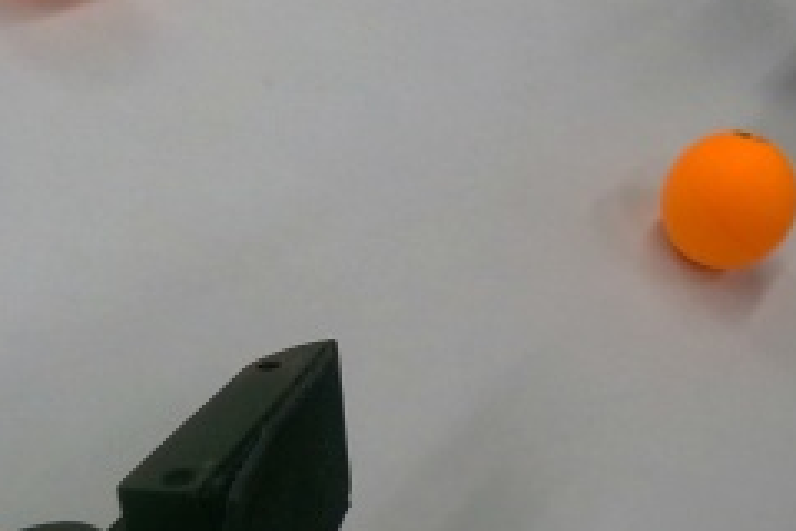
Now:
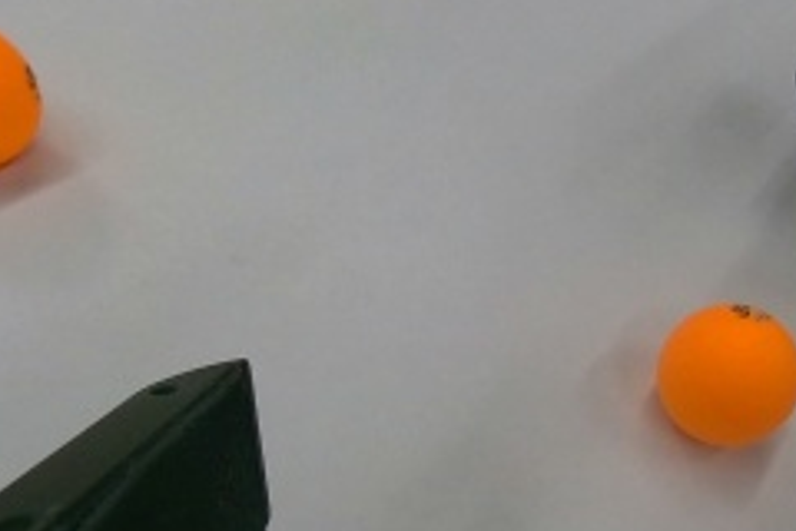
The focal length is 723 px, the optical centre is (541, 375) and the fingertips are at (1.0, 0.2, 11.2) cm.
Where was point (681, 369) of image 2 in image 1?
[685, 189]
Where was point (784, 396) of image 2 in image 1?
[781, 216]
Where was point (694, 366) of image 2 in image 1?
[697, 184]
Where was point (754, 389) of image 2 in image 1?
[753, 210]
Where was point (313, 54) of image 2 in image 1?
out of view
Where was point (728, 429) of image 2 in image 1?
[728, 250]
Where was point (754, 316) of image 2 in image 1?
[753, 140]
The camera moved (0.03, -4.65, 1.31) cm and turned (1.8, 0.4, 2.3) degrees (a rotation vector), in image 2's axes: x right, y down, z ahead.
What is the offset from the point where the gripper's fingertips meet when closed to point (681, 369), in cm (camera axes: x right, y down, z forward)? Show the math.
Match in image 1: (685, 189)
Lens distortion: small
Corrected for the turn = (685, 189) rotated by (-1.8, -0.4, -2.3) degrees = (672, 208)
Disparity in y = 208 - 369 = -161 px
Pixels from centre = 208 - 375 = -167 px
Depth = (focal length * move down - pixels from centre * move ahead) / disparity = (723 * (-4.65) - (-167) * 1.31) / (-161) = (-3361.95 - (-218.77)) / (-161) = -3143.18 / (-161) = 19.5 cm
Right of the camera = (x - centre x) * depth / focal length = (681 - 541) * 19.5 / 723 = 3.8 cm
Down from the camera = (y - centre y) * depth / focal length = (369 - 375) * 19.5 / 723 = -0.2 cm
From the fingertips = (right, down, depth) - fingertips = (3.8, -0.2, 19.5) - (1.0, 0.2, 11.2) = (2.8, -0.4, 8.3) cm
Is that point where the fingertips would close? no
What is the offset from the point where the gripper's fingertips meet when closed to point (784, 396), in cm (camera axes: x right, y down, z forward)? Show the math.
Match in image 1: (781, 216)
Lens distortion: small
Corrected for the turn = (781, 216) rotated by (-1.8, -0.4, -2.3) degrees = (768, 231)
Disparity in y = 231 - 396 = -165 px
Pixels from centre = 231 - 375 = -144 px
Depth = (focal length * move down - pixels from centre * move ahead) / disparity = (723 * (-4.65) - (-144) * 1.31) / (-165) = (-3361.95 - (-188.64)) / (-165) = -3173.31 / (-165) = 19.2 cm
Right of the camera = (x - centre x) * depth / focal length = (784 - 541) * 19.2 / 723 = 6.5 cm
Down from the camera = (y - centre y) * depth / focal length = (396 - 375) * 19.2 / 723 = 0.6 cm
From the fingertips = (right, down, depth) - fingertips = (6.5, 0.6, 19.2) - (1.0, 0.2, 11.2) = (5.5, 0.4, 8.0) cm
Is that point where the fingertips would close? no
